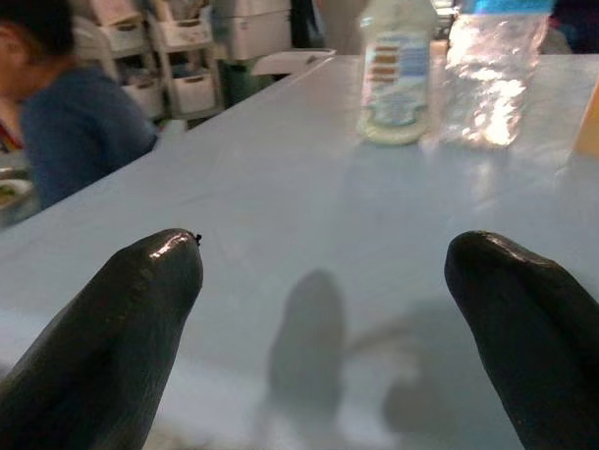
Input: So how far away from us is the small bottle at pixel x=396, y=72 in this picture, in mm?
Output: roughly 292 mm
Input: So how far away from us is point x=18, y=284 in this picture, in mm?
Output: roughly 195 mm
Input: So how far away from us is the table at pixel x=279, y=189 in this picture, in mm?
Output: roughly 270 mm
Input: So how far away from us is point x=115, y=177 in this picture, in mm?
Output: roughly 305 mm
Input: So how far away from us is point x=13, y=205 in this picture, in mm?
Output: roughly 859 mm
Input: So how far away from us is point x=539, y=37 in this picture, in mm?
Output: roughly 271 mm
